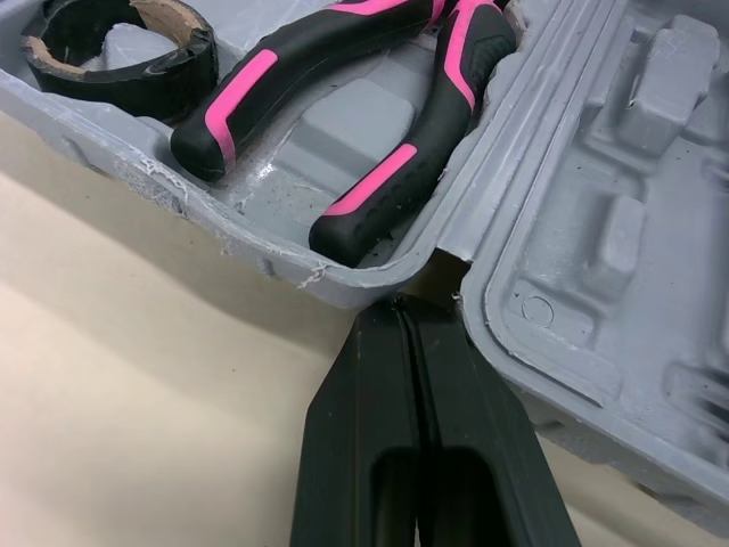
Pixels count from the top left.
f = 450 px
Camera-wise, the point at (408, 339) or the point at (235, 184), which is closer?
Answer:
Pretty sure it's the point at (408, 339).
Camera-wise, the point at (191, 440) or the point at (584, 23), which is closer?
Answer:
Pretty sure it's the point at (191, 440).
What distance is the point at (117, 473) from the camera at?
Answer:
About 8.6 centimetres.
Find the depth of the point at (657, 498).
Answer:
8.5 centimetres from the camera.
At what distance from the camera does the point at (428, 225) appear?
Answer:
It's 9.2 centimetres away.
